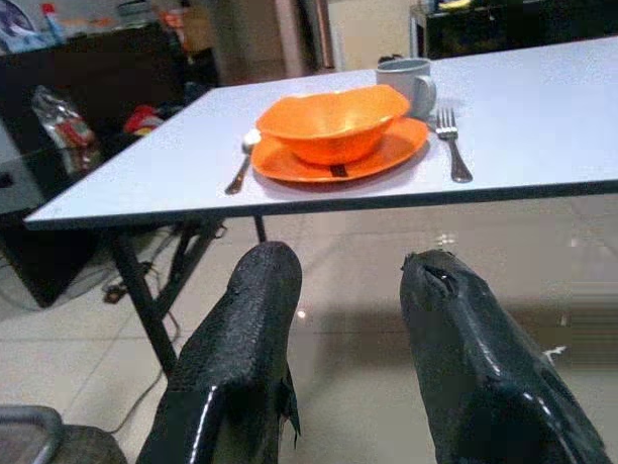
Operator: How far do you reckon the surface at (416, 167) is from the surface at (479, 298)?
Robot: Best guess: 16.2 in.
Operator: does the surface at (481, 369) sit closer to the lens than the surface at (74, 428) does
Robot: yes
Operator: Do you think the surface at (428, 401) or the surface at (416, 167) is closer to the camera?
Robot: Should be the surface at (428, 401).
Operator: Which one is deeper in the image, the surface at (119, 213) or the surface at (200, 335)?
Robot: The surface at (119, 213) lies farther out.
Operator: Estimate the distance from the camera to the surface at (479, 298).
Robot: Roughly 2.8 in.
